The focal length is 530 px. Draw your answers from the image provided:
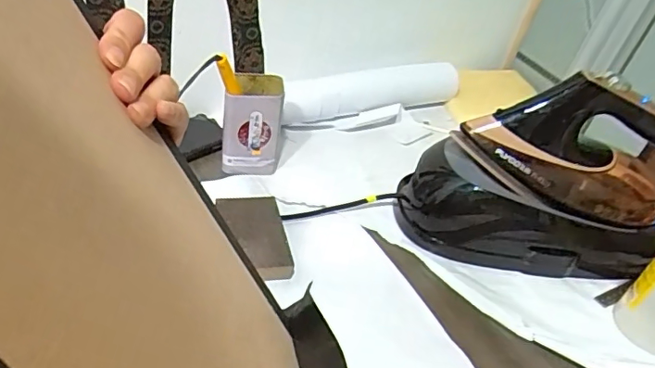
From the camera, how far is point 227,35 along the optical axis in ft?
2.489

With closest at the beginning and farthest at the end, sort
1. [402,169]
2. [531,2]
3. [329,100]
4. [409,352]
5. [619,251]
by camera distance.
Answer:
[409,352] → [619,251] → [402,169] → [329,100] → [531,2]

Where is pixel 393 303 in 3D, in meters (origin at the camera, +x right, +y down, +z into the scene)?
(0.066, 0.125, 0.551)

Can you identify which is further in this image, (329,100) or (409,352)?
(329,100)

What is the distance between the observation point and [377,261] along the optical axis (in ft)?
1.945

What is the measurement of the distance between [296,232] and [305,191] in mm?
84

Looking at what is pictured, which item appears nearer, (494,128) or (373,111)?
(494,128)

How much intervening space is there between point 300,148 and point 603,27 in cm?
48.1

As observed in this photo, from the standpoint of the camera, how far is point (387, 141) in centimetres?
81.8

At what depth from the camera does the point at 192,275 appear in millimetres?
271

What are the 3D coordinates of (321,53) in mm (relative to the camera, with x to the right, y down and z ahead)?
(-17, -247, 1034)

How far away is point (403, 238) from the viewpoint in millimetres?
641

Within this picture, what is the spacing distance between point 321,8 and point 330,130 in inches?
9.68

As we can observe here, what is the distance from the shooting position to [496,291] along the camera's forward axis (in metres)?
0.594

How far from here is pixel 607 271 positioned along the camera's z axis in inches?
25.31

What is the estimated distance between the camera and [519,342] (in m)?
0.533

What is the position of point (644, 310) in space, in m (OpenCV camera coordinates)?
(0.317, 0.130, 0.572)

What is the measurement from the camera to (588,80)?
56.3 centimetres

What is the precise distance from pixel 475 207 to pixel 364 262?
0.463 ft

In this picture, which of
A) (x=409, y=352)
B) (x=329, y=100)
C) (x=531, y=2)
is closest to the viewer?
(x=409, y=352)

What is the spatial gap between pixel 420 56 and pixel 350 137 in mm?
241

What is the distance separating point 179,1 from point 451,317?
0.561 metres

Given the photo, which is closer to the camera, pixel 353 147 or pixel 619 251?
pixel 619 251
